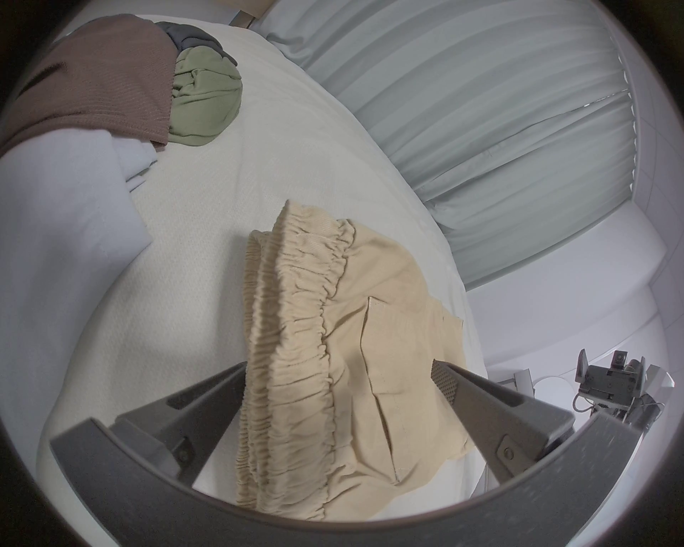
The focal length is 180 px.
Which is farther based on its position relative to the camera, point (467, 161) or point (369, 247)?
point (467, 161)

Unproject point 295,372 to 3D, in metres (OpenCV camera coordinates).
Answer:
(-0.017, 0.035, 0.061)

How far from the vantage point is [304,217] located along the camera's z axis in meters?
0.07

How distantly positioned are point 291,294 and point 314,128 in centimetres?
35.0

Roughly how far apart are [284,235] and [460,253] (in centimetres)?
182.7

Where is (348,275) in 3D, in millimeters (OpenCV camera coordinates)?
(3, 1, 88)

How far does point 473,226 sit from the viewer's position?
1268 millimetres

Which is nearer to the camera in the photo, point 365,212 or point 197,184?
point 197,184

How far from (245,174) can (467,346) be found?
64.2cm

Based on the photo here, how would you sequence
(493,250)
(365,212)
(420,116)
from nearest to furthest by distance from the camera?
(365,212) → (420,116) → (493,250)

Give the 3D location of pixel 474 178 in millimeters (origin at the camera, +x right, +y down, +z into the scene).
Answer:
(905, -656, 1011)

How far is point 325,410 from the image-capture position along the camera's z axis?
63 mm

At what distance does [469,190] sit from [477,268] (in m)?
0.91

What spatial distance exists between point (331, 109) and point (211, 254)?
678 millimetres

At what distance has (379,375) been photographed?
4.54 inches

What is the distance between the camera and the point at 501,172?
0.90 m

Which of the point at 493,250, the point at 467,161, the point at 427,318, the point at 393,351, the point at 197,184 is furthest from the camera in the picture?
the point at 493,250

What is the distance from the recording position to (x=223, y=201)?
0.11 meters

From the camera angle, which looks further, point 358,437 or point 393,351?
point 393,351

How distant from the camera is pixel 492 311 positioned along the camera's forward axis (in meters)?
1.63

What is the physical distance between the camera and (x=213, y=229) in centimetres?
10.0

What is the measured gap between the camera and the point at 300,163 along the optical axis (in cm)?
20.1

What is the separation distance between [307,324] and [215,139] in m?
0.18
